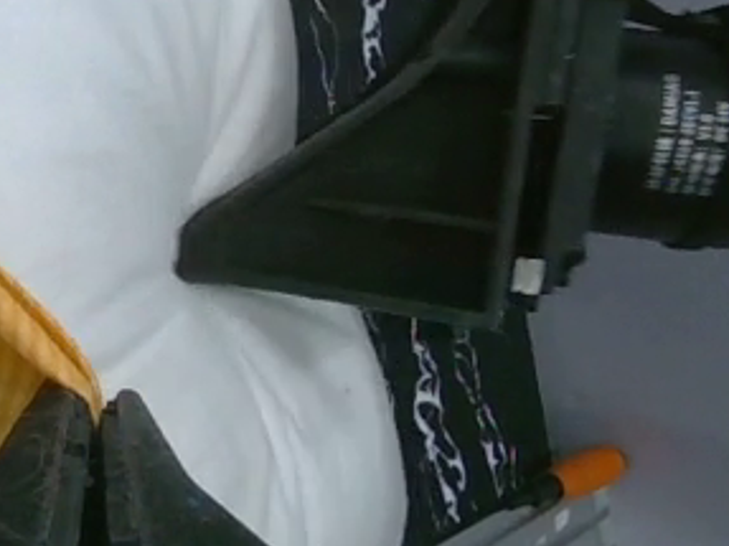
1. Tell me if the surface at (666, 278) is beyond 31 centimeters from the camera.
yes
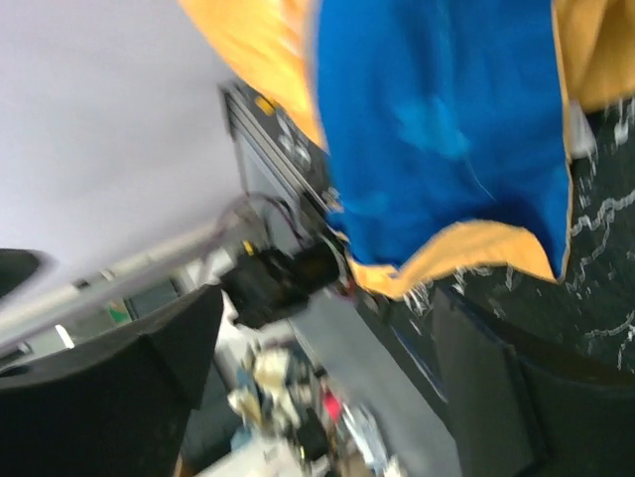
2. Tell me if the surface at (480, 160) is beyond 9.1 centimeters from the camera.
yes
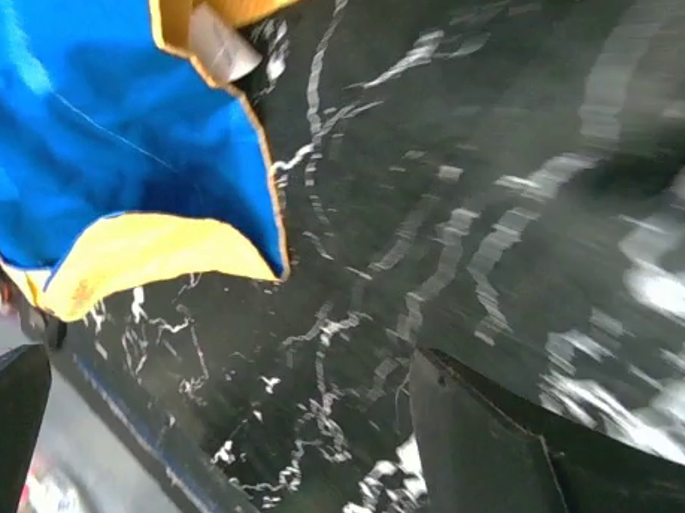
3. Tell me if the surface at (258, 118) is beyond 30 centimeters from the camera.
no
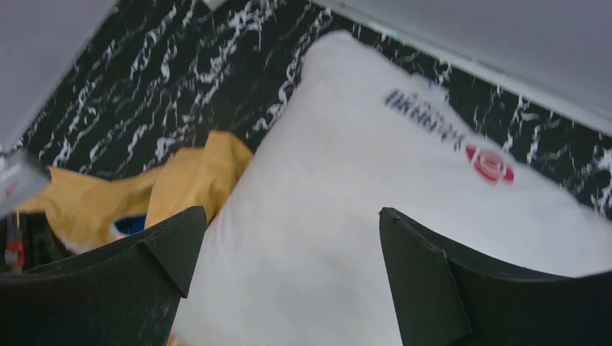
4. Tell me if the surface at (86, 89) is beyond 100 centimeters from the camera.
no
